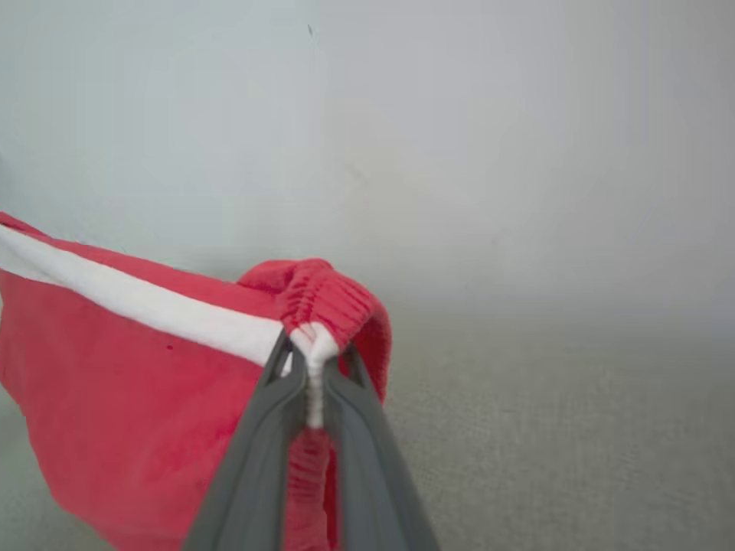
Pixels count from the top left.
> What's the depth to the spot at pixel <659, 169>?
331mm
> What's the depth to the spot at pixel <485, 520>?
212mm
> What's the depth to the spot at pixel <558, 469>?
231mm
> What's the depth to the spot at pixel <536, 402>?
266mm
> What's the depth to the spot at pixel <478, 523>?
210mm
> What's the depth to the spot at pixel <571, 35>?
291mm
